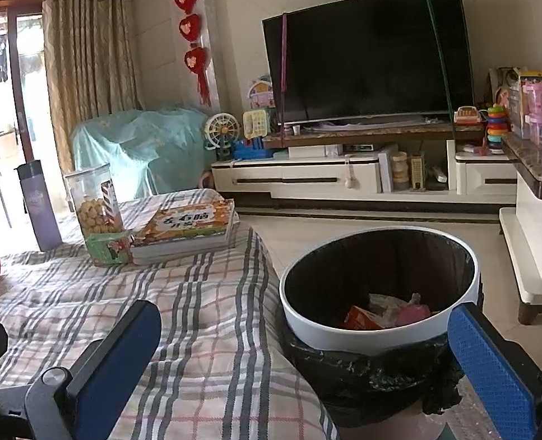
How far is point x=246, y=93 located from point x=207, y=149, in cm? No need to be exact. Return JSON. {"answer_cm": 50}
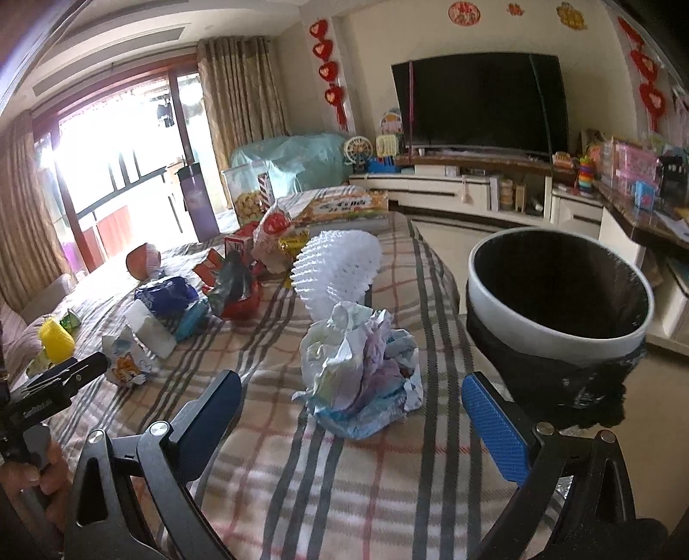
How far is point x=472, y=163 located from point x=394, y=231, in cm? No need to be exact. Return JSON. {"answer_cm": 142}
